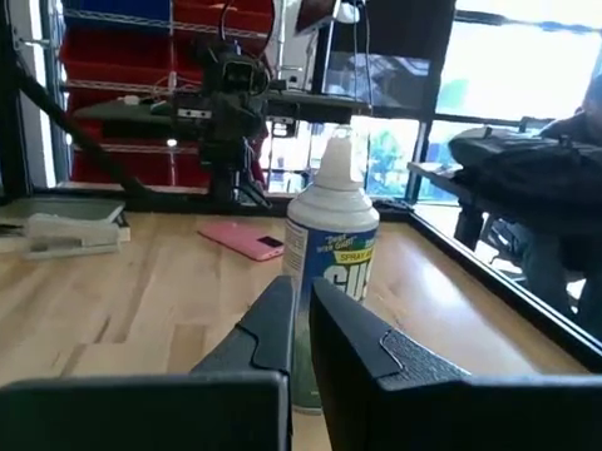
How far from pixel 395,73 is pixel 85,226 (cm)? 345.3 cm
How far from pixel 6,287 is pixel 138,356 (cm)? 21.1 cm
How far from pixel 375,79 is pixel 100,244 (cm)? 336.9 cm
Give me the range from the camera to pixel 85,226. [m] 0.537 m
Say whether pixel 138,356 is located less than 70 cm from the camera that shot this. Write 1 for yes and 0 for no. 1
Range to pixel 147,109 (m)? 1.167 m
